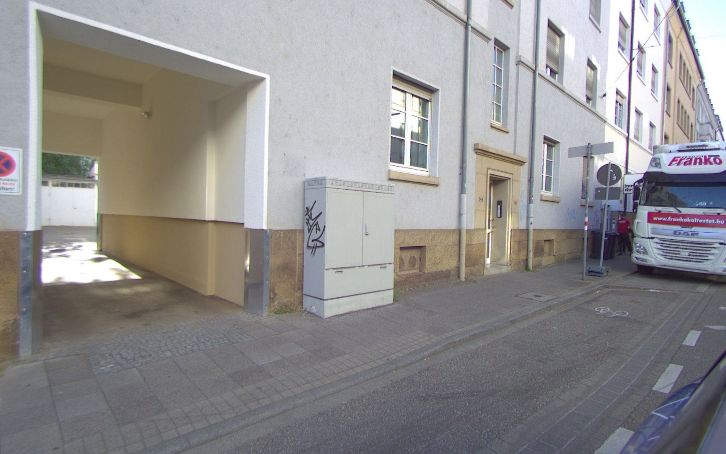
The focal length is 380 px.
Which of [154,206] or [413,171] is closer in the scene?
[413,171]

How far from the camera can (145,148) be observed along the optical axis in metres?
8.65

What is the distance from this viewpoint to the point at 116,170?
10.7m

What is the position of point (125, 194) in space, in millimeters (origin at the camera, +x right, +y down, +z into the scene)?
(-6281, -833, 10005)

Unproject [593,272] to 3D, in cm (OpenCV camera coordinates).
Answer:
(616, 117, 1029)

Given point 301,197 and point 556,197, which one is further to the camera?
point 556,197

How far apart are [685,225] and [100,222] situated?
1741cm

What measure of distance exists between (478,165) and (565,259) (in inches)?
248

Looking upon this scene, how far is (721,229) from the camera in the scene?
970cm

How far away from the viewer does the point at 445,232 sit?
796 centimetres

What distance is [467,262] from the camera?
843 centimetres

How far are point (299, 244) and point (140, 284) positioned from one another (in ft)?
11.5

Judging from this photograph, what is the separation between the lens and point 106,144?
11.7 m

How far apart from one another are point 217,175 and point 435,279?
4.54m

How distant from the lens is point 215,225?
20.8 ft

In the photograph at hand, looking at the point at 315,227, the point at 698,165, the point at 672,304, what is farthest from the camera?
the point at 698,165

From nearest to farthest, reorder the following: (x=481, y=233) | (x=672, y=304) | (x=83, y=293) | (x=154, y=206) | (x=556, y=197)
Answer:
(x=83, y=293)
(x=672, y=304)
(x=154, y=206)
(x=481, y=233)
(x=556, y=197)

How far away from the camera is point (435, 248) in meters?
7.71

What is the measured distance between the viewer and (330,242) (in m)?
5.15

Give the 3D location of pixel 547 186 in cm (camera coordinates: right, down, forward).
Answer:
(589, -126, 1223)

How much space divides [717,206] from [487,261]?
6.13 metres

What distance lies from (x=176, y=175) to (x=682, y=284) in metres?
11.8

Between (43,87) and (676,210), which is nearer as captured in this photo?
(43,87)
